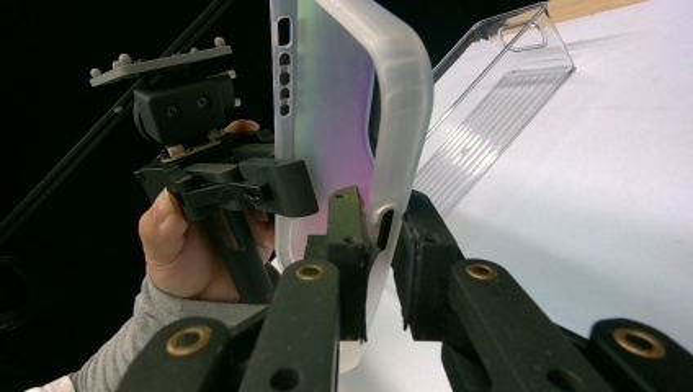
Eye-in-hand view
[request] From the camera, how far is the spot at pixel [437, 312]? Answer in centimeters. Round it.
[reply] About 8 centimeters.
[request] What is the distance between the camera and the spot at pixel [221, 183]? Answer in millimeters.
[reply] About 183 millimeters.
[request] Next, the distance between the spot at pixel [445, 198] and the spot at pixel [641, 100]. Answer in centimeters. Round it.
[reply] About 17 centimeters.
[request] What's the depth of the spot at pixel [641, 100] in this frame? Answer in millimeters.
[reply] About 265 millimeters.
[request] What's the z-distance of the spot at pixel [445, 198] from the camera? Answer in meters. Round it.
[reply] About 0.35 meters.
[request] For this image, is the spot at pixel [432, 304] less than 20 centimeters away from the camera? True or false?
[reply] True.
